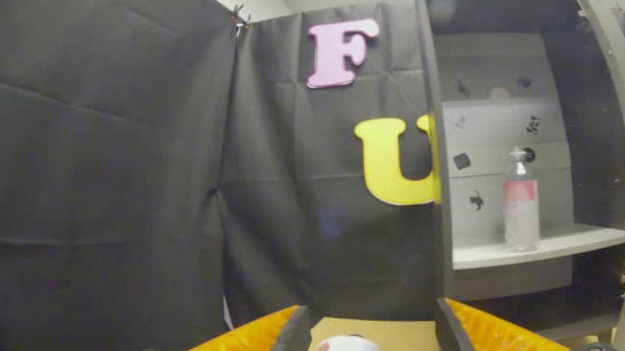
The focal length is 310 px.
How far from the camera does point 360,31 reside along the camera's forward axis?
1.143 metres

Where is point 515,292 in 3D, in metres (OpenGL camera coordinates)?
(0.521, -0.376, -0.621)

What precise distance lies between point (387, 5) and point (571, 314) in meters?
1.486

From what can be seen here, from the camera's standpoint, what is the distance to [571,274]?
0.561m

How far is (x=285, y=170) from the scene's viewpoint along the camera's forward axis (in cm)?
111.3

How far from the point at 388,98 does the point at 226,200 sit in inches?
29.86

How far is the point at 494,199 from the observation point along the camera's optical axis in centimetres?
68.0

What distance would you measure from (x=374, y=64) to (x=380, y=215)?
25.92 inches

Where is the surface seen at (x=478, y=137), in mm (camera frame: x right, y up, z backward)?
(442, 113, -716)

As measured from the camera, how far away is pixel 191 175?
106.6cm

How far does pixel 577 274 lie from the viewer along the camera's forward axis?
0.525 m

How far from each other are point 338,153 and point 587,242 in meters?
0.828

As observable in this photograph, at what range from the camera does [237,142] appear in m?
1.201

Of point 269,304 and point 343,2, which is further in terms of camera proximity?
point 343,2

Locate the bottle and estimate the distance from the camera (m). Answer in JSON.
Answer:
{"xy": [521, 204], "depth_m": 0.430}

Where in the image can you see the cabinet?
(442, 123)

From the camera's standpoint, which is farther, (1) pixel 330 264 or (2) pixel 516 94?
(1) pixel 330 264

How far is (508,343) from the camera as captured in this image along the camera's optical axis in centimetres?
8.6

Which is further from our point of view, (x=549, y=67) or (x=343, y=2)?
(x=343, y=2)
